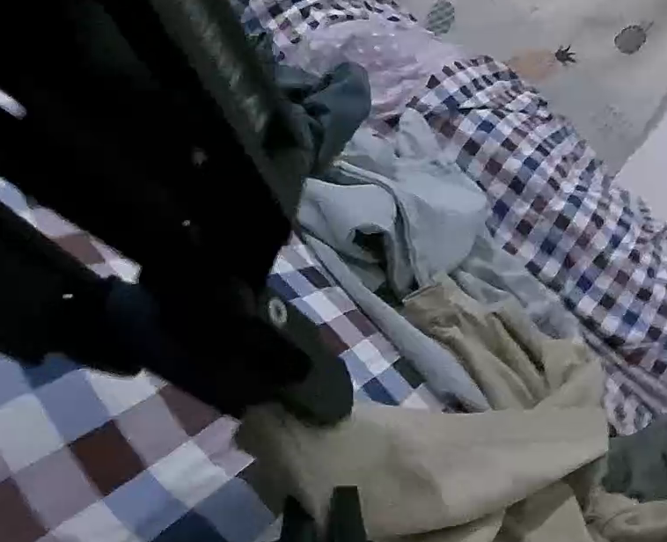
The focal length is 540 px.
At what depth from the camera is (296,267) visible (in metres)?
0.403

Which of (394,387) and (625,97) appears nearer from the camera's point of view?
(394,387)

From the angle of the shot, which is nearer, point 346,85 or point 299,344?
point 299,344

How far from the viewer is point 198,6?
0.054m

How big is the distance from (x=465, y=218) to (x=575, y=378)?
0.691 feet

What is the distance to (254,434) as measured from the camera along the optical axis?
12.4 centimetres

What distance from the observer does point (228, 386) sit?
0.114 meters

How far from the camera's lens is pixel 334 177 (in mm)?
511

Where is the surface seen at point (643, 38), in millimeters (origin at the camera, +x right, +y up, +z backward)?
(763, 615, -1107)

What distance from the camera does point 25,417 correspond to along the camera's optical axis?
170mm

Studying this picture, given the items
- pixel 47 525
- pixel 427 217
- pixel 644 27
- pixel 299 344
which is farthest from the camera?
pixel 644 27

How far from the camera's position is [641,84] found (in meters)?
1.135

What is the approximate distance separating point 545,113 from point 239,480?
1000 millimetres

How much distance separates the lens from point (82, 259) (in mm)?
249

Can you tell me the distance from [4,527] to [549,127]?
106.7 cm

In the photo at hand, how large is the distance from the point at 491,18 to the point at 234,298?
54.57 inches

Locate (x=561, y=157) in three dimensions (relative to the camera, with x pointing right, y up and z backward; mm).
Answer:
(399, 211, -886)

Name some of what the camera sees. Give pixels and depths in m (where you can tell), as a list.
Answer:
- light grey-blue garment (400,201): 0.463 m
- small-check quilt (576,191): 0.844 m
- crumpled beige garment (469,456)
